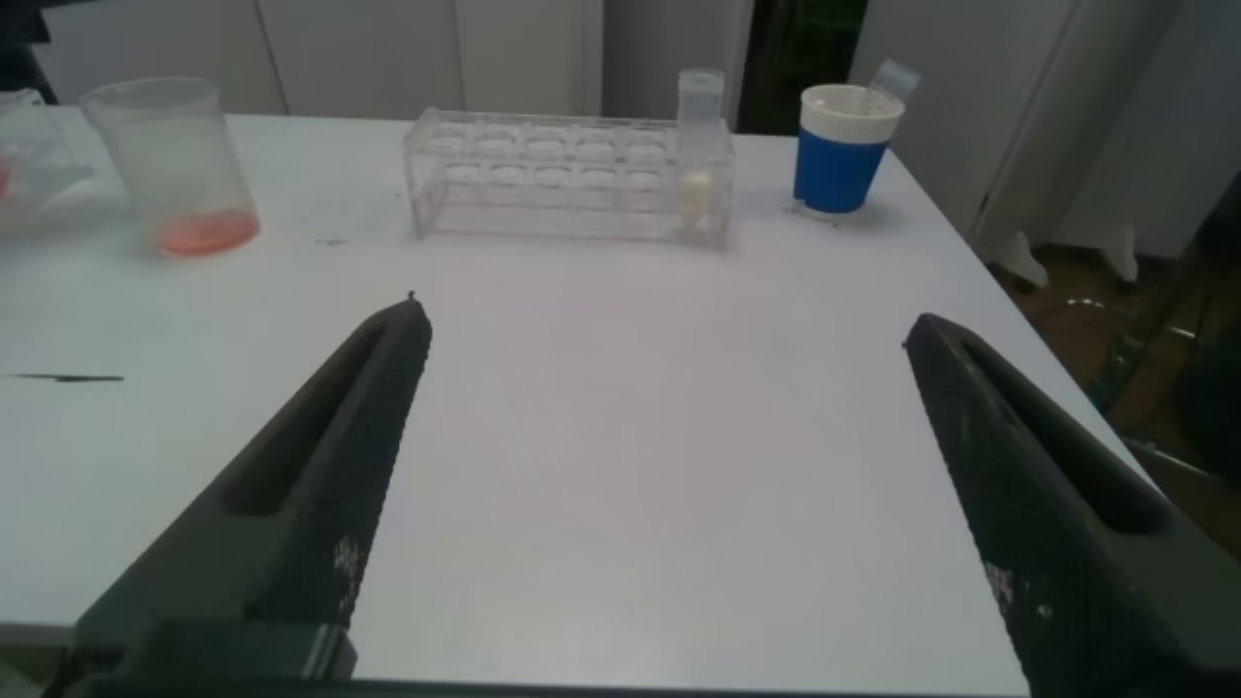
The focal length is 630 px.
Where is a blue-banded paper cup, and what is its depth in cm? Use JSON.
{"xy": [850, 115], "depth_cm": 46.2}
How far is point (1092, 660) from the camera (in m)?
0.070
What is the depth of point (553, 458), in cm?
32.1
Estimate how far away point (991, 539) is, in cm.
9.2
